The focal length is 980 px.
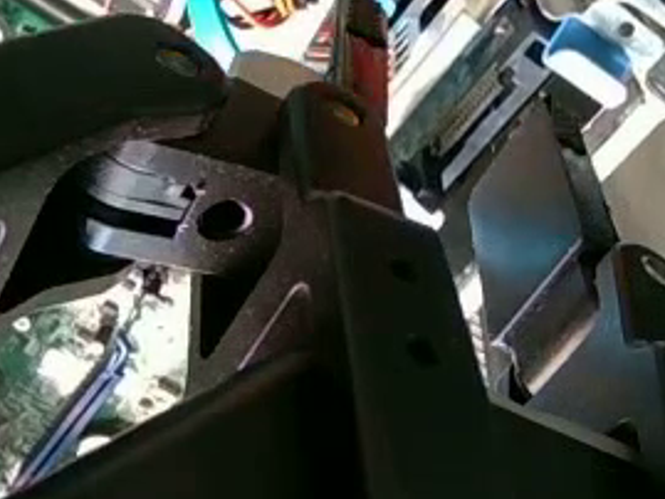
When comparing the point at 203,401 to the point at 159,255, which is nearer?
the point at 203,401

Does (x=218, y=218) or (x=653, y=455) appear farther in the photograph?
(x=218, y=218)

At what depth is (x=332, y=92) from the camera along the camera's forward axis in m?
0.12

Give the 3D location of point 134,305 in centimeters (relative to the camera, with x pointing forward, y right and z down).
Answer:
(39.9, -7.8, 2.1)

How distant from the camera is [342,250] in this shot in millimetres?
88

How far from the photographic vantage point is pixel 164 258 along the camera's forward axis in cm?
10.9

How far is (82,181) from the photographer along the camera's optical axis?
103 mm

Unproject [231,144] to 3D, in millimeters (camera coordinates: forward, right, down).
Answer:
(110, -11, -12)

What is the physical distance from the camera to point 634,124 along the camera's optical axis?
7.56 inches

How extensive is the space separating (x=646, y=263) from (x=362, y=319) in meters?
0.06

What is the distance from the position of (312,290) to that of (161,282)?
0.30 meters

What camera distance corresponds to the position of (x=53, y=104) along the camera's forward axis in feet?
0.30

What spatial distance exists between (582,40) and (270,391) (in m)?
0.12

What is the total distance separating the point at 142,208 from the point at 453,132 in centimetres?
10.2

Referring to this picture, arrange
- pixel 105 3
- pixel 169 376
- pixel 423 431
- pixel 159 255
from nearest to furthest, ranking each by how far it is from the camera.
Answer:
pixel 423 431, pixel 159 255, pixel 105 3, pixel 169 376

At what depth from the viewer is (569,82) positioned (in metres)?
0.19

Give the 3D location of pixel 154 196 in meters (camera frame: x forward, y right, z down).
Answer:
(0.106, -0.019, -0.006)

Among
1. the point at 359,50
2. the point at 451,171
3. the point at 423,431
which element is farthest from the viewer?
the point at 451,171

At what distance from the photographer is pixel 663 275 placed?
4.81 inches

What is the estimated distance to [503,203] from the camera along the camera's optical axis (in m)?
0.15

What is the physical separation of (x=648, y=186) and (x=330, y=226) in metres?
0.22

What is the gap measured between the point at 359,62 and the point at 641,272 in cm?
4.7
